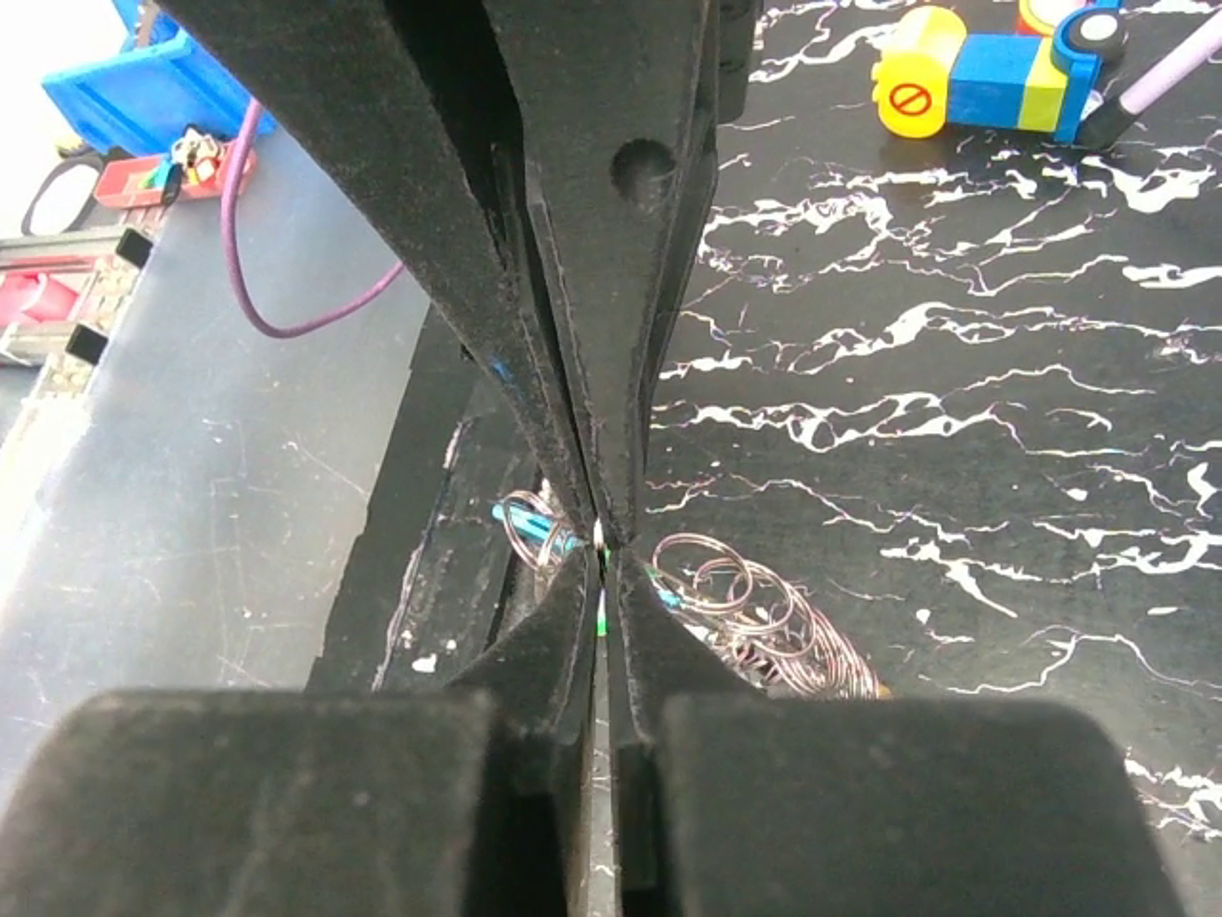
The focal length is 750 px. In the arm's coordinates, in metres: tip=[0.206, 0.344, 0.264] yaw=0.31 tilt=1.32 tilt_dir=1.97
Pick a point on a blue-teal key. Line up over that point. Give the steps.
Blue-teal key: at (524, 514)
Where the gripper would land: (790, 713)
Offset right in the picture ≈ -0.150 m
Offset up in the picture ≈ 0.125 m
Picture right, in the arm's axes = (cos(yaw), sin(yaw)) = (cos(0.31), sin(0.31)) = (0.952, 0.305)
Picture up, in the arm's axes = (-sin(yaw), cos(yaw)) = (-0.305, 0.952)
Move = offset right * picture right + offset up * picture up = -0.150 * (0.952, 0.305) + 0.125 * (-0.305, 0.952) = (-0.181, 0.073) m
New position = tip + move = (0.206, 0.344) + (-0.181, 0.073) = (0.025, 0.417) m
Length of the move = sqrt((-0.181)^2 + 0.073^2) = 0.195 m
Lined up before moving (within 0.02 m)? 0.195 >= 0.02, so no
